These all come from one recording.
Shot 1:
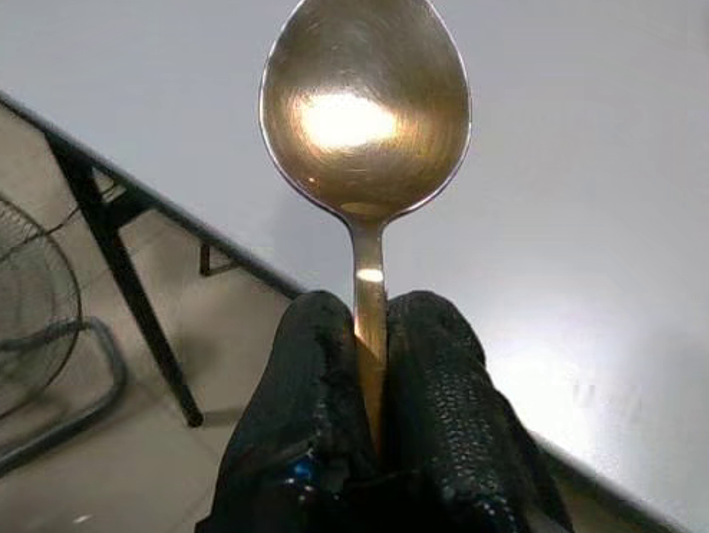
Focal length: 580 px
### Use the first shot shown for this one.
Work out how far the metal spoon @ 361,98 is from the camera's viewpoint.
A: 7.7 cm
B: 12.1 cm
B

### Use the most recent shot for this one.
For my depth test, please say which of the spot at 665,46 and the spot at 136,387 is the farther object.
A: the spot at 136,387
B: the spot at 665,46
A

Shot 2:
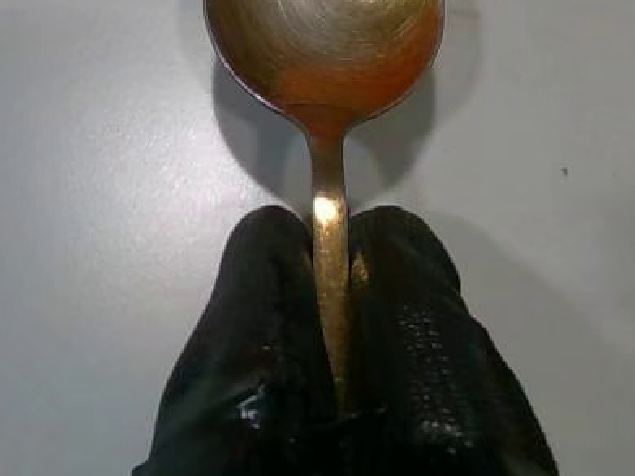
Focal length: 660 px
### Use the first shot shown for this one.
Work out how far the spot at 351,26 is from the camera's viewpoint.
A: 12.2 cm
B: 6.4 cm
A

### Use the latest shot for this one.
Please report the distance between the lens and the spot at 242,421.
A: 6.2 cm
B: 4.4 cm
A

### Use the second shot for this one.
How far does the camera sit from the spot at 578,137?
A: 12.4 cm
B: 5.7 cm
A

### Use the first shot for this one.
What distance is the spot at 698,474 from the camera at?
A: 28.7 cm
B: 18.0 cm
B

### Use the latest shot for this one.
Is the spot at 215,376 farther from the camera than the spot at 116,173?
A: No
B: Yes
A

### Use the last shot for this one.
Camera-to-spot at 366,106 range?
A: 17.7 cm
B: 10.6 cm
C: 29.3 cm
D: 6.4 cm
B

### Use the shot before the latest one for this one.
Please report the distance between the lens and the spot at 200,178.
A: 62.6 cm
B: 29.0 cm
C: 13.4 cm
B

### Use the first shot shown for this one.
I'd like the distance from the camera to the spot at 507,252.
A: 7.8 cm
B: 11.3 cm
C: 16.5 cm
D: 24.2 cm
D

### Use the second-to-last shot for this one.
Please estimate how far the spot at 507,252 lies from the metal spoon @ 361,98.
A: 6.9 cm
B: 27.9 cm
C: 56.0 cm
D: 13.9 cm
D

